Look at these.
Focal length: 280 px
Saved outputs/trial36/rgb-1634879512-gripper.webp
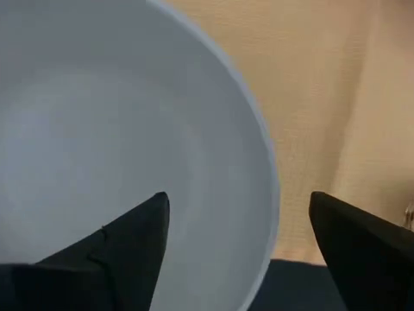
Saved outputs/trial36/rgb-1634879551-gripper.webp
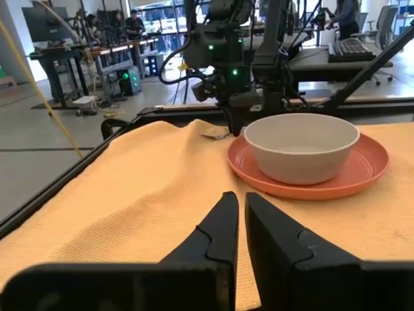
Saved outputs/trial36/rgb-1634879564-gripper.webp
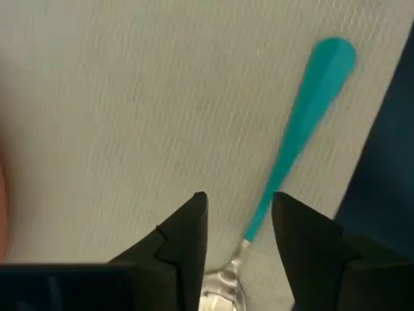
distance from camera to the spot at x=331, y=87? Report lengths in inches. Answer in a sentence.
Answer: The distance between the camera and the spot at x=331, y=87 comes out to 5.3 inches.
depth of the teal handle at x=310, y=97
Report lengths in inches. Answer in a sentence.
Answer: The camera depth at the teal handle at x=310, y=97 is 5.5 inches.
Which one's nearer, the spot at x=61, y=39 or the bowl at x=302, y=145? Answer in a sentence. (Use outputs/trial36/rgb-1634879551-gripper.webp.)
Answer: Between the spot at x=61, y=39 and the bowl at x=302, y=145, the one more in the foreground is the bowl at x=302, y=145.
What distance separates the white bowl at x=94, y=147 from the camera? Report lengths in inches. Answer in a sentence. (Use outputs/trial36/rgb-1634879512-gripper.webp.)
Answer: The white bowl at x=94, y=147 is at a depth of 6.4 inches.
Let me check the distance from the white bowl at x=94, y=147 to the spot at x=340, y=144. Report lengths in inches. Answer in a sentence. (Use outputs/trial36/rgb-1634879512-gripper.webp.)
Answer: The distance of the white bowl at x=94, y=147 from the spot at x=340, y=144 is about 5.9 inches.
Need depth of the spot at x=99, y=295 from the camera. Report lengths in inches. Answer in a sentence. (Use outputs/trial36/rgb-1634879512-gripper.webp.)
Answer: Along the camera's viewing axis, the spot at x=99, y=295 is 2.2 inches out.
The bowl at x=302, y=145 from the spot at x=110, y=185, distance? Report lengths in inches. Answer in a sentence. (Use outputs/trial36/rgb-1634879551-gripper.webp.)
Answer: As the crow flies, the bowl at x=302, y=145 to the spot at x=110, y=185 is 13.4 inches.
